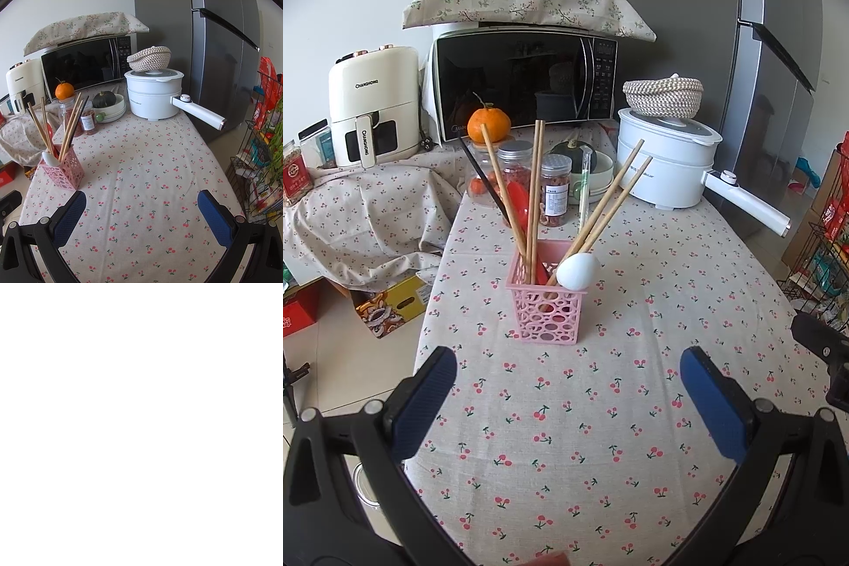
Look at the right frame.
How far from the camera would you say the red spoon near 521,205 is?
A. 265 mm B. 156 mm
A.
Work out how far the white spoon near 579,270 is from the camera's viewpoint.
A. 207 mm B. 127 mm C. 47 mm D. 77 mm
A.
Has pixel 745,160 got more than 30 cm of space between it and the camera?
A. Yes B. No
A.
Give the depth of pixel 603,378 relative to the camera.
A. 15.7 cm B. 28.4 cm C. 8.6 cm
B.
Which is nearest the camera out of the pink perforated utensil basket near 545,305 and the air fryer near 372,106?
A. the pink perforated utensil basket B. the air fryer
A.
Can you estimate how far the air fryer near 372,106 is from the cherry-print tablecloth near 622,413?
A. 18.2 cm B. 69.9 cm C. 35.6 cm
B.
